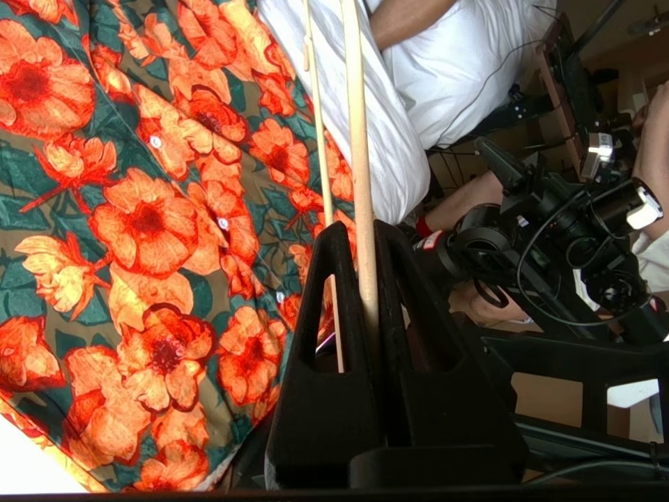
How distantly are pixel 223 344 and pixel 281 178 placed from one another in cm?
21.2

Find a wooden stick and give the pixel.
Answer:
(357,125)

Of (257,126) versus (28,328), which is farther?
(257,126)

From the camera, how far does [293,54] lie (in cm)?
63.6

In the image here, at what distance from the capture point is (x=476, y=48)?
4.383ft

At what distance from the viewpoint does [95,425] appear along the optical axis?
0.343 meters

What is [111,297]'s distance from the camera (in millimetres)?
376

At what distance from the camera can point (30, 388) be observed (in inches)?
12.45

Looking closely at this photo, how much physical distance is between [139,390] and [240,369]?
0.370 feet

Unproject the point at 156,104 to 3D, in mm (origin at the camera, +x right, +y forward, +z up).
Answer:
(-178, 442, 146)

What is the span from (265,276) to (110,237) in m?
0.174

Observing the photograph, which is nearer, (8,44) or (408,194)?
(8,44)

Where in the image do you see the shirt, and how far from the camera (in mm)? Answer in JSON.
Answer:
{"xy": [81, 208], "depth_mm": 373}

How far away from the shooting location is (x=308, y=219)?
591mm

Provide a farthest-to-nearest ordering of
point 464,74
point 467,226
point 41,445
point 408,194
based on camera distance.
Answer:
point 464,74 → point 408,194 → point 467,226 → point 41,445

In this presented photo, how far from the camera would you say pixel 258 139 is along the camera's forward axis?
1.803 ft

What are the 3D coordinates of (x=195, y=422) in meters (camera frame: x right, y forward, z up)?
(-0.132, 0.417, -0.163)

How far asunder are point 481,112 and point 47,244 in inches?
53.12

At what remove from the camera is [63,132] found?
0.371 metres
